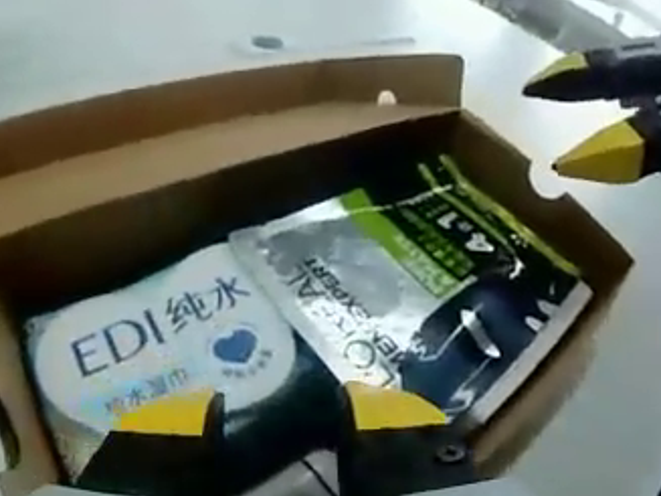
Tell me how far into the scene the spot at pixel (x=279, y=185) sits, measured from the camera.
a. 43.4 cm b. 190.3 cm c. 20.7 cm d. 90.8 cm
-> c
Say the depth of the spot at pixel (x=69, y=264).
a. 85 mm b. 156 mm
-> b
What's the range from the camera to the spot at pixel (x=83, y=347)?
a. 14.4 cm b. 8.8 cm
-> a
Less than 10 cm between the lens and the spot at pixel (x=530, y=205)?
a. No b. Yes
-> a
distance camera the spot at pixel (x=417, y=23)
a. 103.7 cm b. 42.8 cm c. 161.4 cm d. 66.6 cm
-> d
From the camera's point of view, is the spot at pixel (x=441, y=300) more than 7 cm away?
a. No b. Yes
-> b
